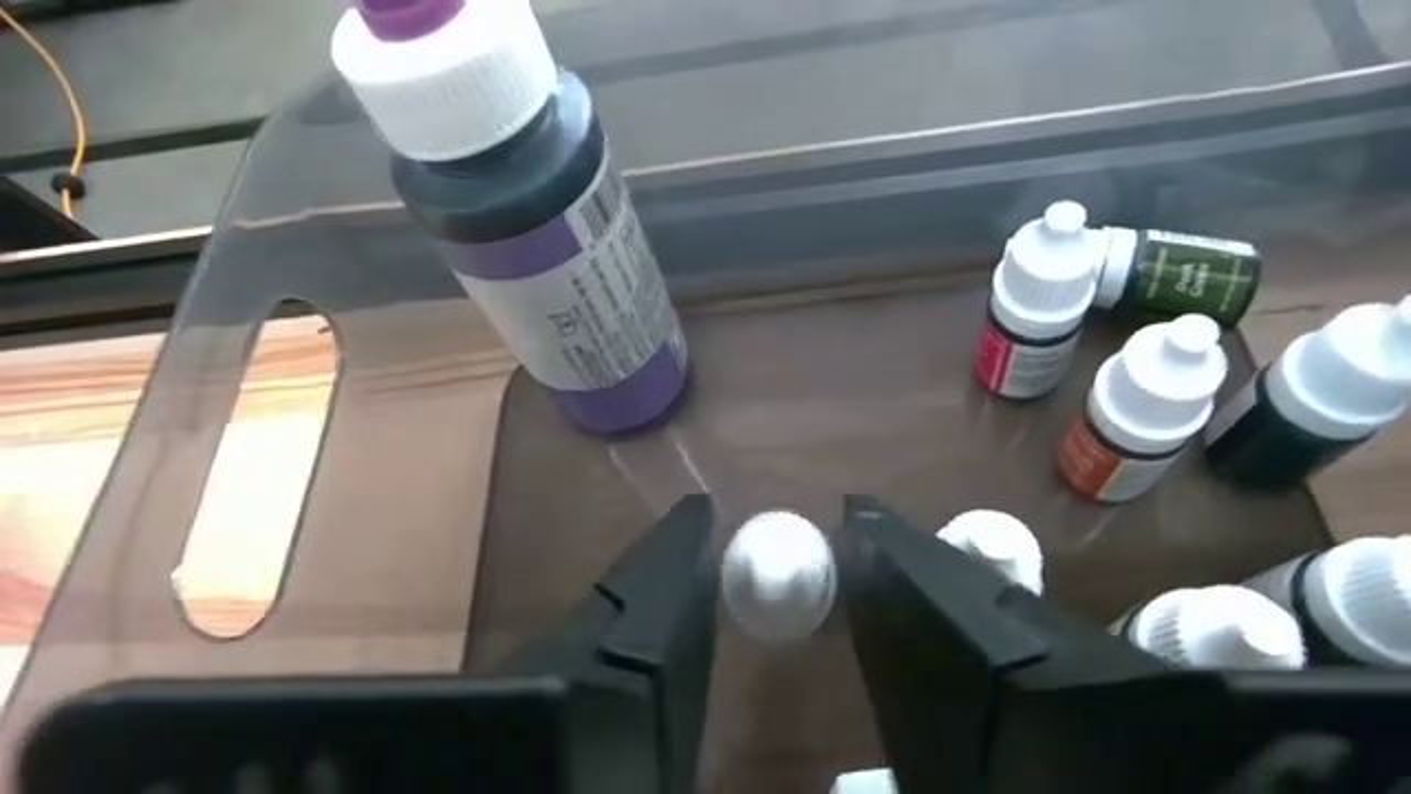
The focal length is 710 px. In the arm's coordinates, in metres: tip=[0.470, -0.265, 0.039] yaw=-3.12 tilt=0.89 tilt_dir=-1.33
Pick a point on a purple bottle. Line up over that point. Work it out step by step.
Purple bottle: at (532, 221)
Spot straight below the gripper: (824, 591)
Offset right in the picture: about -0.036 m
Offset up in the picture: about 0.045 m
Picture right, in the arm's axes = (cos(yaw), sin(yaw)) = (cos(-3.12), sin(-3.12)) = (-1.000, -0.022)
Picture up, in the arm's axes = (-sin(yaw), cos(yaw)) = (0.022, -1.000)
Move = offset right * picture right + offset up * picture up = -0.036 * (-1.000, -0.022) + 0.045 * (0.022, -1.000) = (0.037, -0.044) m
Target = tip + move = (0.470, -0.265) + (0.037, -0.044) = (0.507, -0.309) m
Distance to move = sqrt(0.037^2 + (-0.044)^2) = 0.057 m
Already lined up (within 0.02 m)? 0.057 >= 0.02, so no
